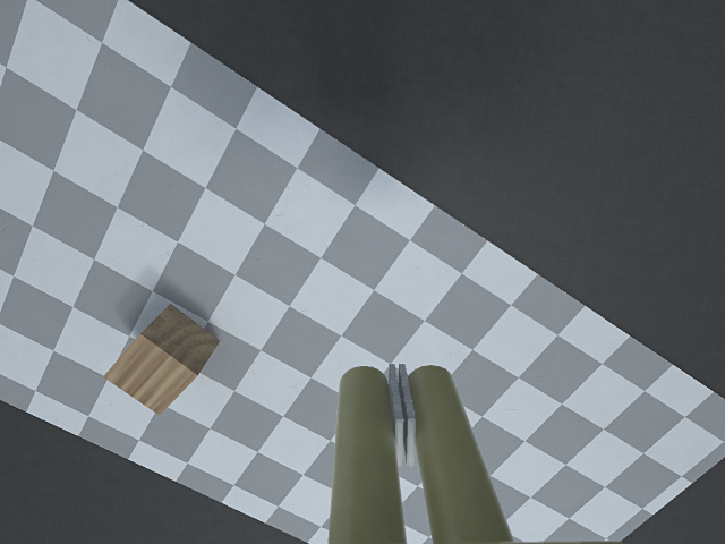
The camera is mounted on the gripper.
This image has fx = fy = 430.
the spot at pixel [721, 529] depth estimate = 27.2 centimetres.
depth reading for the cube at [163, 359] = 19.7 centimetres.
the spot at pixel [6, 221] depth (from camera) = 20.8 centimetres.
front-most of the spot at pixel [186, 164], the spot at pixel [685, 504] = The spot at pixel [186, 164].
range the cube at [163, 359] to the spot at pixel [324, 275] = 8.3 centimetres.
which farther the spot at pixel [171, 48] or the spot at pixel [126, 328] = The spot at pixel [126, 328].
